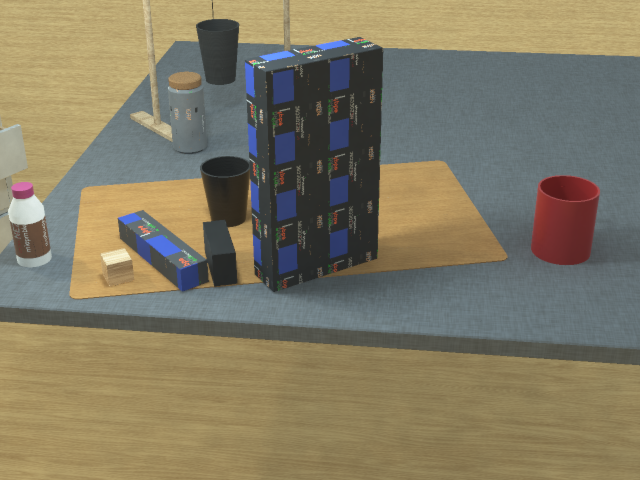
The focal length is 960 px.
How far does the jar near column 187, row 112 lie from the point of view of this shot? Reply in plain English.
Around 1.73 m.
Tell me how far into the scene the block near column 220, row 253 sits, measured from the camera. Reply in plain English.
That's 1.35 m.
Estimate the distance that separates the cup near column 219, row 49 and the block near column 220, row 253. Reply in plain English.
They're about 0.61 m apart.
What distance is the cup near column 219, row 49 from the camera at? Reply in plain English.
Looks like 1.82 m.
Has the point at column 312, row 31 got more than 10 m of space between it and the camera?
No.
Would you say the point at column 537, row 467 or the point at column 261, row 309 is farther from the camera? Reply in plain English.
the point at column 537, row 467
